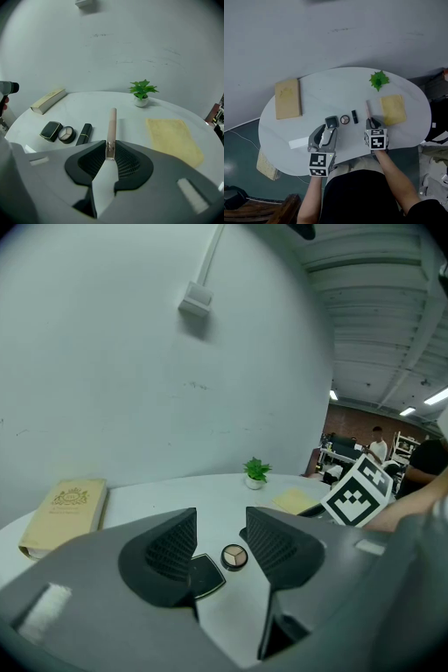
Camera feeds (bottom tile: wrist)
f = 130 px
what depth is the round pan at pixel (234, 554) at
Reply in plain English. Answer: The camera sees the round pan at pixel (234, 554) at a depth of 20.6cm.
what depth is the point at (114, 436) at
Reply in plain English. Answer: The distance between the camera and the point at (114, 436) comes out to 29.0cm.
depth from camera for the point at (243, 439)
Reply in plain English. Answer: The camera is separated from the point at (243, 439) by 60.0cm.
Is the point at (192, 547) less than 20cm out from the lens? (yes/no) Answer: yes
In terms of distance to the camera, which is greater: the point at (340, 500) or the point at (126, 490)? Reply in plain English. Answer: Ranking the point at (340, 500) and the point at (126, 490) by depth, the farther comes out as the point at (126, 490).
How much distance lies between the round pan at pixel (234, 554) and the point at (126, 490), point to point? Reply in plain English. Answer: Measured in 3D, the distance from the round pan at pixel (234, 554) to the point at (126, 490) is 34.1cm.
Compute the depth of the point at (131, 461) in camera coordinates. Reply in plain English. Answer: Looking through the camera, the point at (131, 461) is about 33.8cm away.
